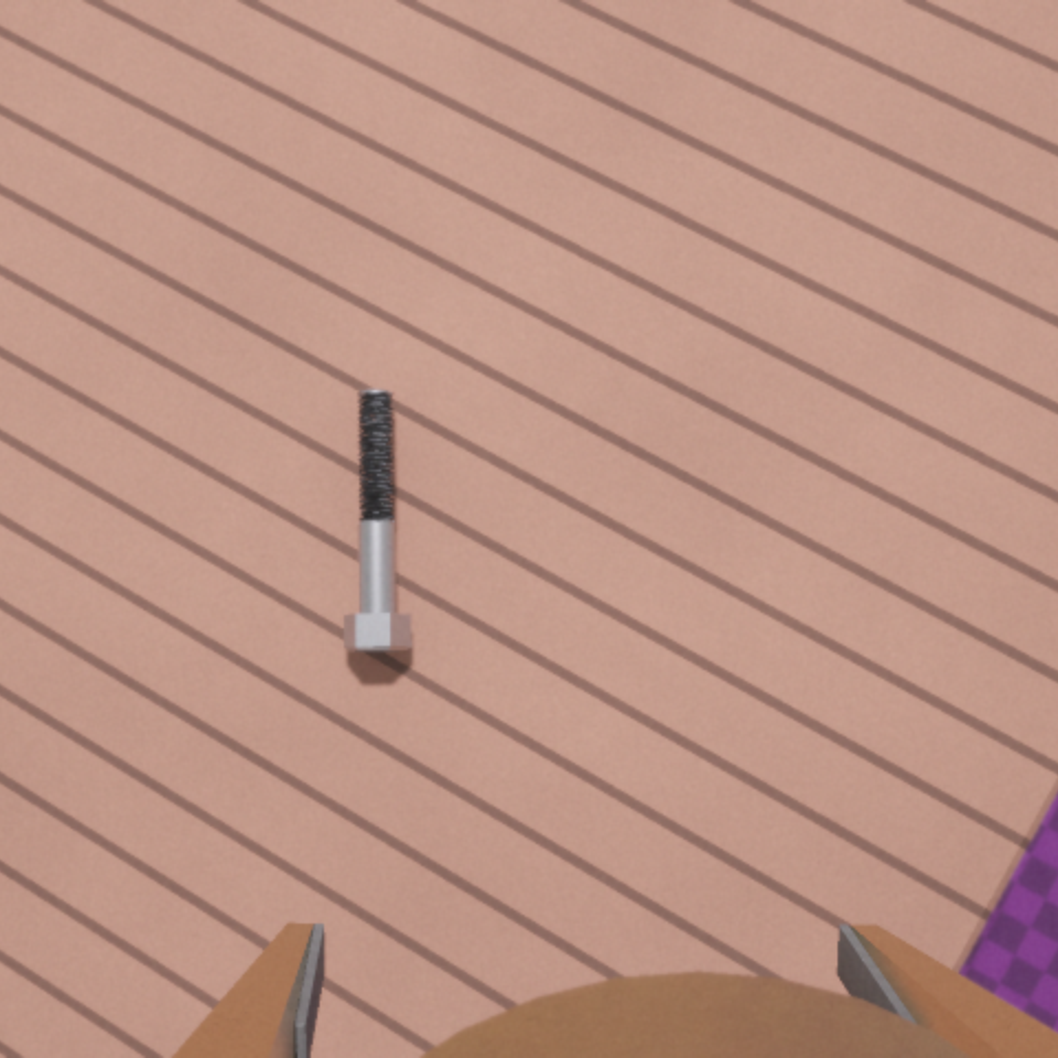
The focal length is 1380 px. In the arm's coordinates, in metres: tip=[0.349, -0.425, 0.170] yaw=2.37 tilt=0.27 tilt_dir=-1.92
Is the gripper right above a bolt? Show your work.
Bolt: pixel (378, 534)
Where the gripper would land: (586, 837)
Error right in the image ≈ -0.042 m
Error up in the image ≈ 0.063 m
Image right, in the arm's axes = (cos(yaw), sin(yaw)) = (cos(2.37), sin(2.37)) = (-0.717, 0.697)
Image up, in the arm's axes = (-sin(yaw), cos(yaw)) = (-0.697, -0.717)
Move = error right × image right + error up × image up = -0.042 × (-0.717, 0.697) + 0.063 × (-0.697, -0.717) = (-0.014, -0.074) m
Goal = tip + move = (0.349, -0.425) + (-0.014, -0.074) = (0.335, -0.499) m
Distance to move = √((-0.014)² + (-0.074)²) = 0.075 m
Lined up (within 0.02 m)? 0.075 ≥ 0.02, so no
